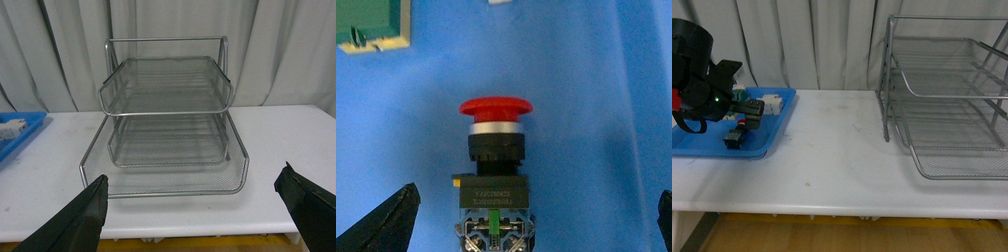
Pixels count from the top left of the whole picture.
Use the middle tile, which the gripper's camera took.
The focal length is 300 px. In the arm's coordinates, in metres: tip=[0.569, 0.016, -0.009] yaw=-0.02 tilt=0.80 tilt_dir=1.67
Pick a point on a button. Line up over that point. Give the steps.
Button: at (494, 187)
Going straight down, the gripper lands at: (533, 192)
Offset right in the image ≈ -0.017 m
Offset up in the image ≈ 0.002 m
Image right, in the arm's axes = (cos(yaw), sin(yaw)) = (cos(-0.02), sin(-0.02)) = (1.000, -0.020)
Image up, in the arm's axes = (-sin(yaw), cos(yaw)) = (0.020, 1.000)
Move = offset right × image right + offset up × image up = -0.017 × (1.000, -0.020) + 0.002 × (0.020, 1.000) = (-0.017, 0.002) m
Target = tip + move = (0.569, 0.016) + (-0.017, 0.002) = (0.552, 0.018) m
Distance to move = √((-0.017)² + 0.002²) = 0.017 m
Lined up before moving (within 0.02 m)? 0.017 < 0.02, so yes
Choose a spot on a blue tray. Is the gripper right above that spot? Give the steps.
Blue tray: at (603, 128)
Going straight down, the gripper lands at: (533, 192)
Offset right in the image ≈ 0.039 m
Offset up in the image ≈ 0.038 m
Image right, in the arm's axes = (cos(yaw), sin(yaw)) = (cos(-0.02), sin(-0.02)) = (1.000, -0.020)
Image up, in the arm's axes = (-sin(yaw), cos(yaw)) = (0.020, 1.000)
Move = offset right × image right + offset up × image up = 0.039 × (1.000, -0.020) + 0.038 × (0.020, 1.000) = (0.040, 0.037) m
Target = tip + move = (0.569, 0.016) + (0.040, 0.037) = (0.609, 0.053) m
Distance to move = √(0.040² + 0.037²) = 0.054 m
Lined up (within 0.02 m)? 0.054 ≥ 0.02, so no
